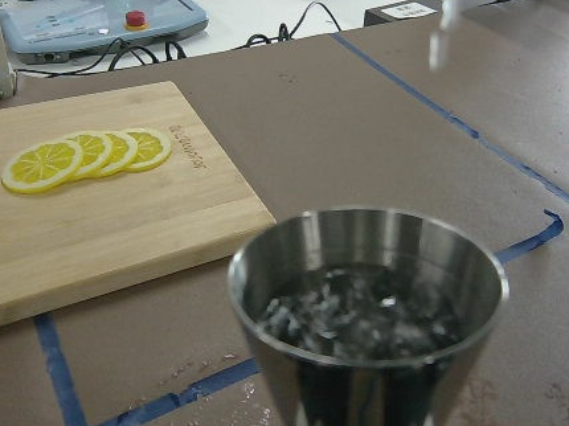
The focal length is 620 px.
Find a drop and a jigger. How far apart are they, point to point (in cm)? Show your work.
Drop: pixel (436, 58), depth ≈ 72.9 cm
Jigger: pixel (367, 314), depth ≈ 14.2 cm
Gap in the image plane ≈ 19.1 cm
Depth gap = 72.9 - 14.2 = 58.7 cm
Distance = √(gap in the image plane² + depth gap²) = √(19.1² + 58.7²) = 61.7 cm
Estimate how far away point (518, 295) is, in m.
0.41
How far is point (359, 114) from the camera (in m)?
0.60
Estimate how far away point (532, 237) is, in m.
0.46
